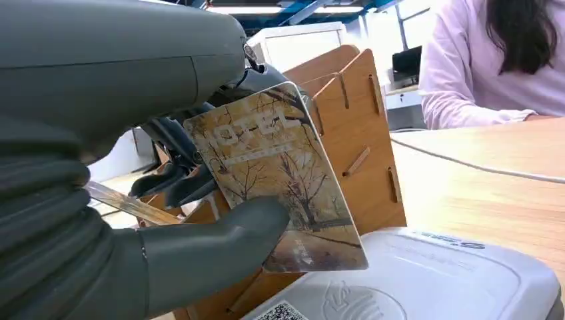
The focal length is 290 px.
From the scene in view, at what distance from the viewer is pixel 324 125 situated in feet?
0.534

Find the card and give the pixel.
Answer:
[276,180]
